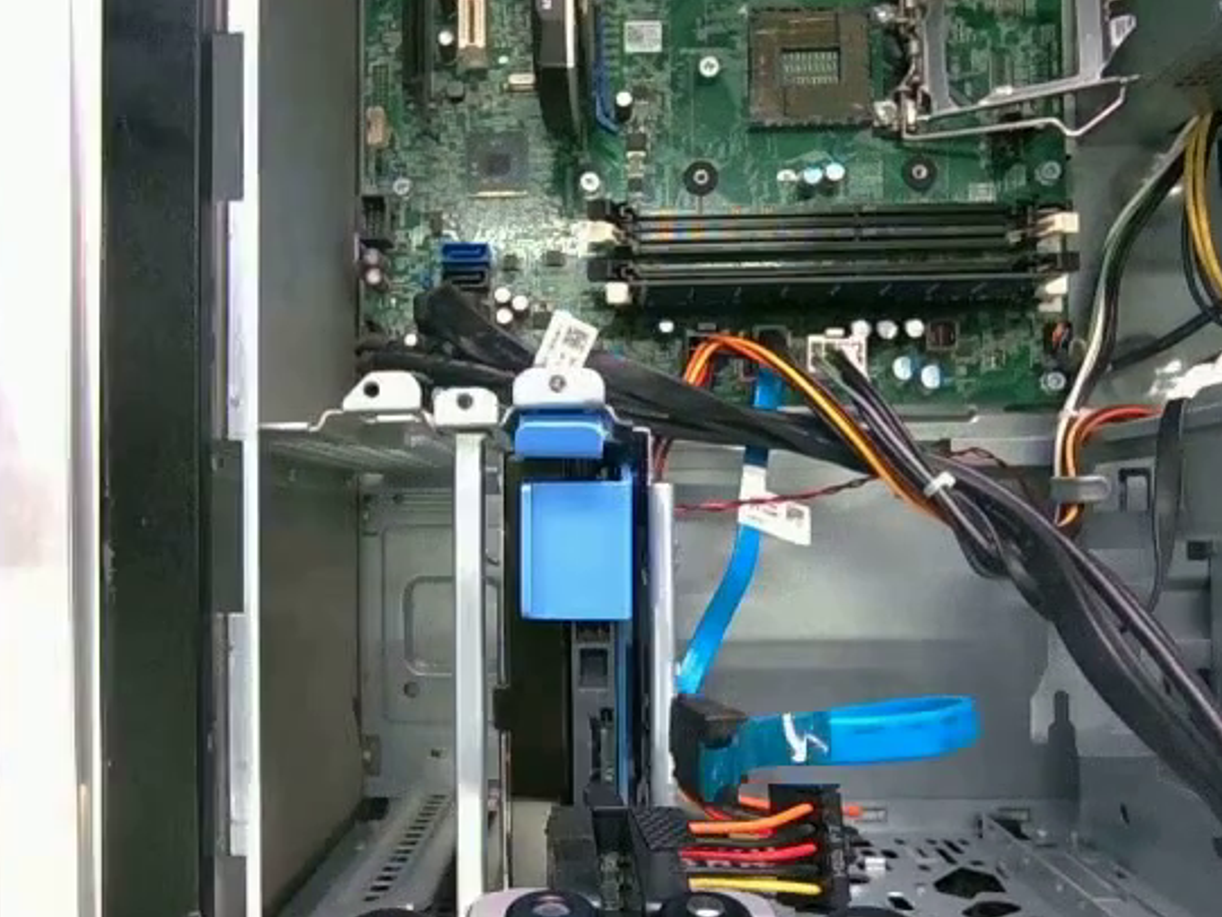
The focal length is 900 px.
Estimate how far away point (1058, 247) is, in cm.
29.1
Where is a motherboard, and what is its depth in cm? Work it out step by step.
Pixel: (653, 145)
Endpoints: (363, 170), (1068, 181)
Apparent size = √((1068 - 363)² + (181 - 170)²) = 705 px
True size ≈ 24.6 cm
Distance = focal length × true size / apparent size = 900 × 24.6 / 705 = 31.4 cm
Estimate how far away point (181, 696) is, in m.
0.160
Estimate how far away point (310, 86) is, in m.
0.264
